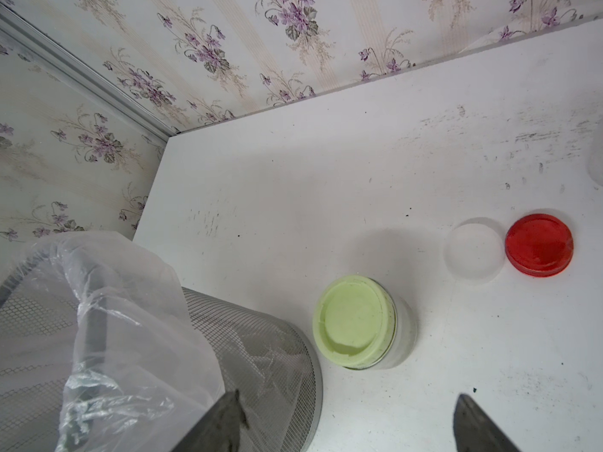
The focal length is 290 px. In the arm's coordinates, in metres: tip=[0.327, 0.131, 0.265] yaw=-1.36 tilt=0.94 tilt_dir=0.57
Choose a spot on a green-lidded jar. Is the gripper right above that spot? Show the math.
Green-lidded jar: pixel (365, 329)
Going straight down, the gripper lands at: (450, 386)
Gap right in the image ≈ -0.056 m
Gap up in the image ≈ 0.047 m
Image right, in the arm's axes = (cos(yaw), sin(yaw)) = (cos(-1.36), sin(-1.36)) = (0.209, -0.978)
Image up, in the arm's axes = (-sin(yaw), cos(yaw)) = (0.978, 0.209)
Move = gap right × image right + gap up × image up = -0.056 × (0.209, -0.978) + 0.047 × (0.978, 0.209) = (0.034, 0.065) m
New position = tip + move = (0.327, 0.131) + (0.034, 0.065) = (0.361, 0.196) m
Length of the move = √(0.034² + 0.065²) = 0.073 m
Lined up (within 0.02 m)? 0.073 ≥ 0.02, so no
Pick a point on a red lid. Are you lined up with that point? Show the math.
Red lid: pixel (539, 236)
Going straight down, the gripper lands at: (450, 386)
Gap right in the image ≈ 0.110 m
Gap up in the image ≈ 0.139 m
Image right, in the arm's axes = (cos(yaw), sin(yaw)) = (cos(-1.36), sin(-1.36)) = (0.209, -0.978)
Image up, in the arm's axes = (-sin(yaw), cos(yaw)) = (0.978, 0.209)
Move = gap right × image right + gap up × image up = 0.110 × (0.209, -0.978) + 0.139 × (0.978, 0.209) = (0.159, -0.079) m
New position = tip + move = (0.327, 0.131) + (0.159, -0.079) = (0.486, 0.052) m
Length of the move = √(0.159² + (-0.079)²) = 0.178 m
Lined up (within 0.02 m)? 0.178 ≥ 0.02, so no
